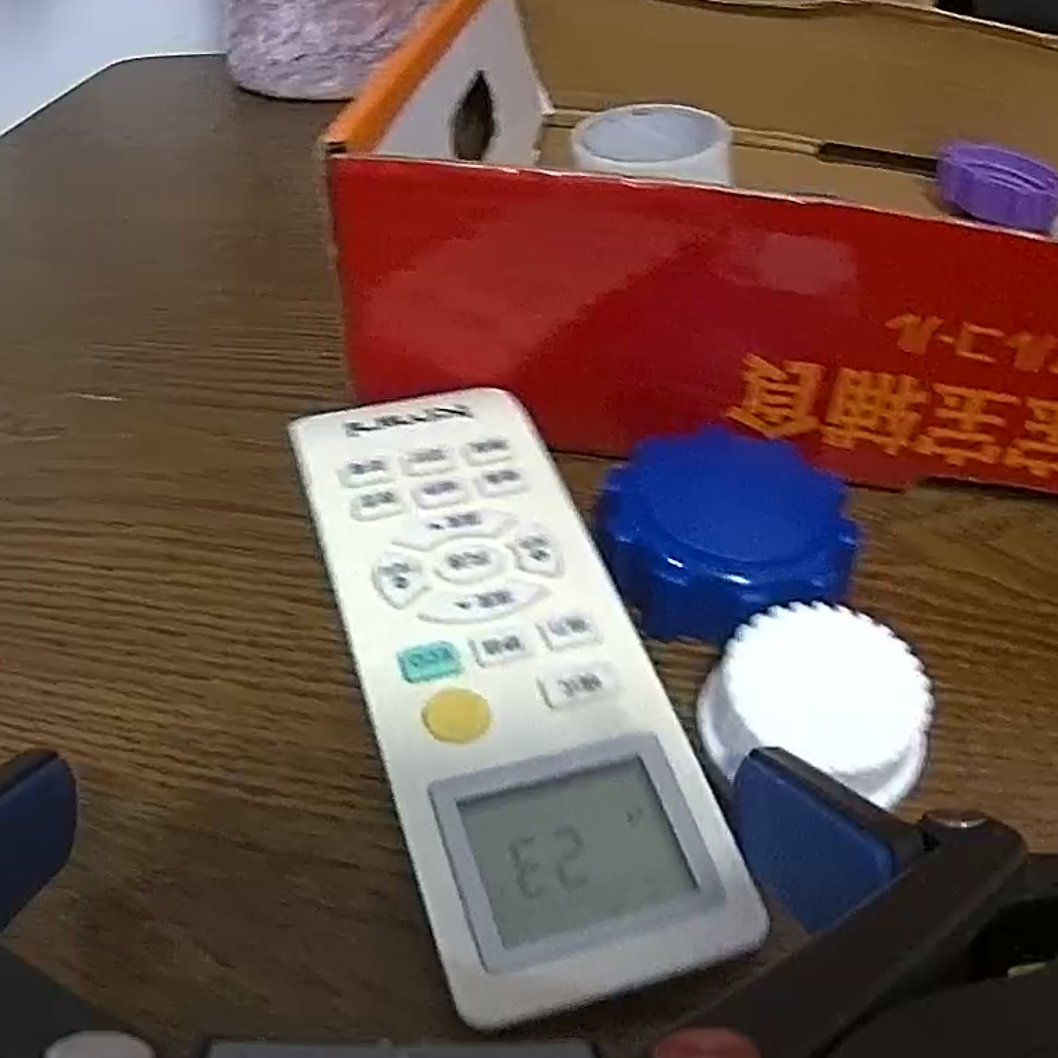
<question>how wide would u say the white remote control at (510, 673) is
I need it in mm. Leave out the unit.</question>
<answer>47</answer>
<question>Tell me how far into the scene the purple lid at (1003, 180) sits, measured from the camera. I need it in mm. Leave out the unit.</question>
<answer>317</answer>
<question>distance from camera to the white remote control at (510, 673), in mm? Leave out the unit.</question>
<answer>168</answer>
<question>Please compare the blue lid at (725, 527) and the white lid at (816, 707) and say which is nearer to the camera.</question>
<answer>white lid</answer>
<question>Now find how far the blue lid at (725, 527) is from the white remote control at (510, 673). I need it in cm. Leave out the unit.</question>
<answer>6</answer>
